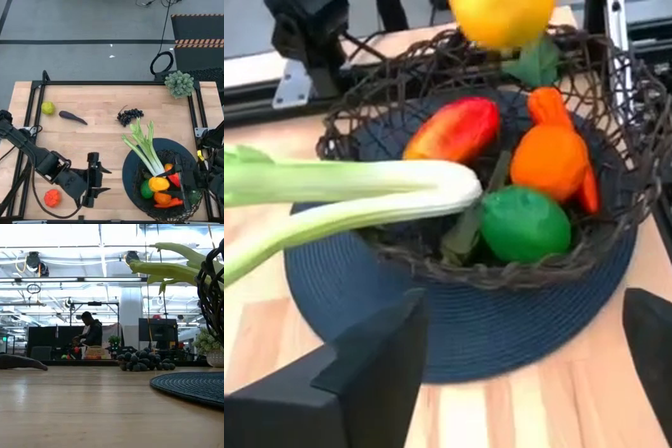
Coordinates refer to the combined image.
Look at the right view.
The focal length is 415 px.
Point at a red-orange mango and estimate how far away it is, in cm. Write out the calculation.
Location: (452, 128)
Edge pixels: (433, 115), (475, 156)
Apparent size = √((475 − 433)² + (156 − 115)²) = 59 px
True size ≈ 5.9 cm
Distance = focal length × true size / apparent size = 415 × 5.9 / 59 = 41.5 cm
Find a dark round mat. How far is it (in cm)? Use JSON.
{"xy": [463, 333], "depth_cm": 36.6}
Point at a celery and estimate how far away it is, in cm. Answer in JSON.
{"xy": [271, 192], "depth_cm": 26.6}
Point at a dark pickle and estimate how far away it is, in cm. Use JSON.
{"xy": [463, 230], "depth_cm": 38.1}
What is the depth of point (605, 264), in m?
0.385
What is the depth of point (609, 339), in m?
0.350
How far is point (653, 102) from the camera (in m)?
0.375
